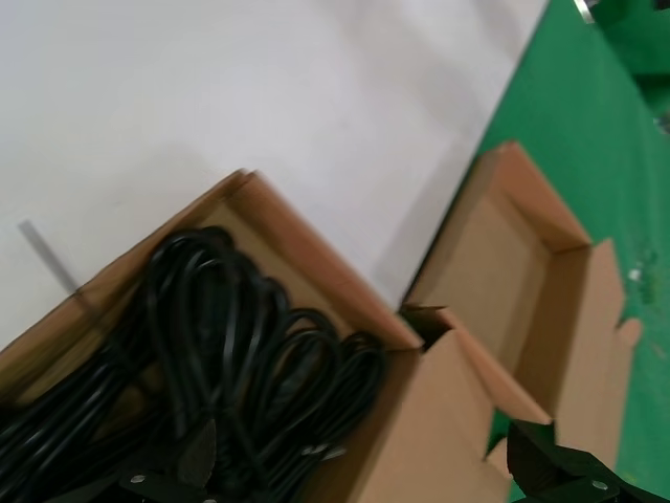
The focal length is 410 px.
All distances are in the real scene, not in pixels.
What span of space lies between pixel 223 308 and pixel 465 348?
22.2cm

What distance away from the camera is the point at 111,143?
0.266 meters

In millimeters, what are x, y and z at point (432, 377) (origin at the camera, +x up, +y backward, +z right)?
(-98, -326, 76)

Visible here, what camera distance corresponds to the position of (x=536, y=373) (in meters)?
0.441

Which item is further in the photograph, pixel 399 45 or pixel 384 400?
pixel 399 45

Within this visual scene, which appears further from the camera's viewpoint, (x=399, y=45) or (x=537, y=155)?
(x=537, y=155)

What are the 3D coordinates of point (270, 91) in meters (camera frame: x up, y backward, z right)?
(0.137, -0.344, -0.056)

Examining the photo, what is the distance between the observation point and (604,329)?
54.4cm

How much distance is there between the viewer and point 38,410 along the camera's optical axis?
0.643 ft

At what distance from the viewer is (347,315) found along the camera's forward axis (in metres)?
0.328

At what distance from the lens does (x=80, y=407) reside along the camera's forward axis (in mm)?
206

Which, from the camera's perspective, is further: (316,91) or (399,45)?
(399,45)

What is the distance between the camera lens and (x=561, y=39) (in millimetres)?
700

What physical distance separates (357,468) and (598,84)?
81.0cm

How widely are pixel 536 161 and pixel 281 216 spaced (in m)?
0.448

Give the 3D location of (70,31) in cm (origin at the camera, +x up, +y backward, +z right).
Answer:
(14.5, -26.4, -17.4)

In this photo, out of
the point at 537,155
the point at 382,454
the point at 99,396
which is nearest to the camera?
the point at 99,396

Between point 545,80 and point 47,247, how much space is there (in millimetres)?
695

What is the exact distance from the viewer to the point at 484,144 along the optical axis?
508mm

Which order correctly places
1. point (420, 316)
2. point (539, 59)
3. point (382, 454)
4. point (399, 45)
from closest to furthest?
point (382, 454) < point (420, 316) < point (399, 45) < point (539, 59)

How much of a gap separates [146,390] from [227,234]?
0.107 meters

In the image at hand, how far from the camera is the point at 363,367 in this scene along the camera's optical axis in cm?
31.5

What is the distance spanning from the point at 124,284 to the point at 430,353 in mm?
221
